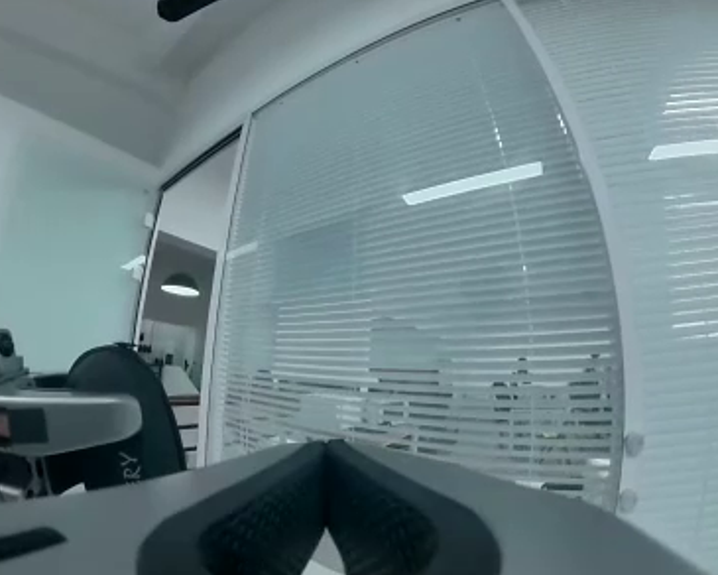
Input: Is the point at pixel (158, 432) more than 7 centimetres from where the picture was taken?
Output: yes
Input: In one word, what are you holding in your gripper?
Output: Nothing
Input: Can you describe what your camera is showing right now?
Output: I see an indoor space with a large glass partition covered by horizontal blinds, an open doorway with a dome-shaped lamp beyond it, and my gripper's fingers at the bottom.
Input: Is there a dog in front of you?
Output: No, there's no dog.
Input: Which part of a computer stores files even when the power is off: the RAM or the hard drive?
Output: The hard drive
